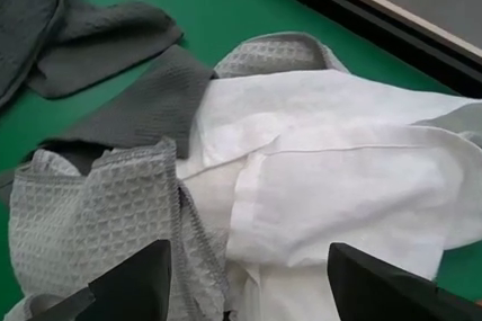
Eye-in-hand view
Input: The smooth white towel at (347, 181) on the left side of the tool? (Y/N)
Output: N
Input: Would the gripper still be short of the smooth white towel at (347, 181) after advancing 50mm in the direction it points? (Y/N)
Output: Y
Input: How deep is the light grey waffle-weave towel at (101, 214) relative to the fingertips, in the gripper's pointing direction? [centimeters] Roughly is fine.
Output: about 8cm
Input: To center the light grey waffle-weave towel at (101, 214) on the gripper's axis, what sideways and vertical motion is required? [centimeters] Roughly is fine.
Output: left by 7cm and down by 2cm
